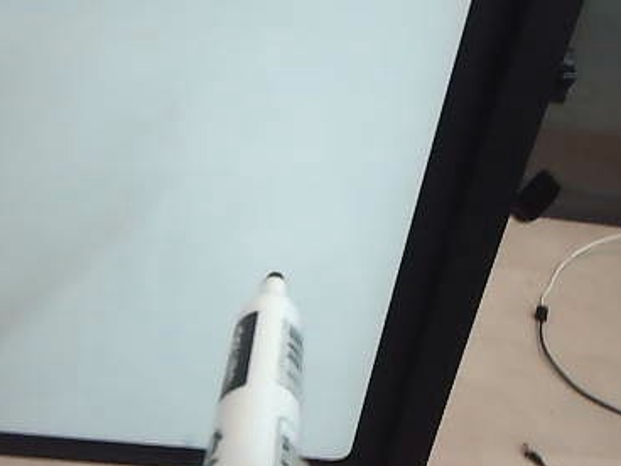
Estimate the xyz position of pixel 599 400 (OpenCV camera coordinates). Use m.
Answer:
(0.585, 0.339, 1.572)

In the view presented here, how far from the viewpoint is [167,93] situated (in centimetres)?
29.7

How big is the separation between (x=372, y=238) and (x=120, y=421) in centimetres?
15.7

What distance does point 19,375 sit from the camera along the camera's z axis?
1.193ft

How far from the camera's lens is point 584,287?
6.460ft

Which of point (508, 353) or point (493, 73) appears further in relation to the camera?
point (508, 353)

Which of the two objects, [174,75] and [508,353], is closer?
[174,75]

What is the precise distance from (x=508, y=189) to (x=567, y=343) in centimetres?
152.6

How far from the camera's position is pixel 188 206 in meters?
0.323

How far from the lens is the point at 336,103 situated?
11.92 inches

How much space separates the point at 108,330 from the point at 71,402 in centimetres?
4.8

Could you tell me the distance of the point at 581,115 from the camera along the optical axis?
6.877 ft

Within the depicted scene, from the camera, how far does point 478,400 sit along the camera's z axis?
1506 mm

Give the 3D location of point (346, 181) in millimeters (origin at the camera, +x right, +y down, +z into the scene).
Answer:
(15, -22, 321)

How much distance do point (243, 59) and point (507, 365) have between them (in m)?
1.442

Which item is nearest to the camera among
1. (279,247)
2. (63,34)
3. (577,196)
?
(63,34)

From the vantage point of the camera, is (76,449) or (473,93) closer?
(473,93)

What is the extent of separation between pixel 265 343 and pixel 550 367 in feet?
5.299

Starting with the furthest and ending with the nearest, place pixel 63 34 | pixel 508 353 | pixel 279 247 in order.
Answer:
pixel 508 353 > pixel 279 247 > pixel 63 34

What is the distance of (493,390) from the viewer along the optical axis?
1541 millimetres

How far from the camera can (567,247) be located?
7.030 feet

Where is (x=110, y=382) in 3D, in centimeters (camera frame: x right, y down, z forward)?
(-9.6, 7.1, 36.8)

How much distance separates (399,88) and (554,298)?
170.1 centimetres
